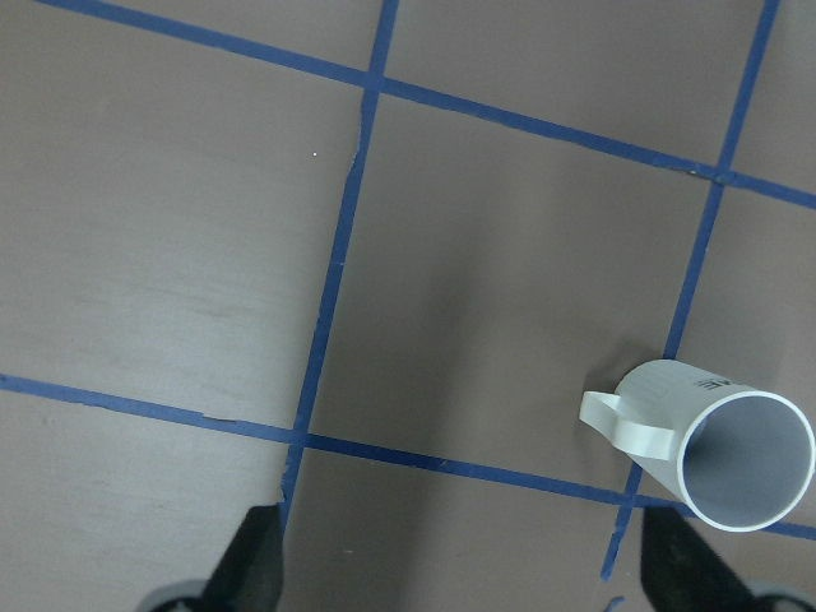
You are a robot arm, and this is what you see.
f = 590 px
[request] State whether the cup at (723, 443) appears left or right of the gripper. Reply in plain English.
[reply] Measured against the claw, the cup at (723, 443) lies right.
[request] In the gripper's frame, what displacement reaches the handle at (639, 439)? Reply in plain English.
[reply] In gripper coordinates, the offset from the fingertips to the handle at (639, 439) is 11.4 centimetres to the right, 3.5 centimetres down and 16.9 centimetres forward.
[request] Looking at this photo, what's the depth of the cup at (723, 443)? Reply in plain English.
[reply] The photo places the cup at (723, 443) at a depth of 38.9 centimetres.
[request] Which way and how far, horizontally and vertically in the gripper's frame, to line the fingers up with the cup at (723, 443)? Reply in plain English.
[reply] In gripper coordinates, pointing the fingers straight at the cup at (723, 443) calls for a shift of 19.1 centimetres to the right and 5.7 centimetres down.
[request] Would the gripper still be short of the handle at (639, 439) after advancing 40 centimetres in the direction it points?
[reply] no
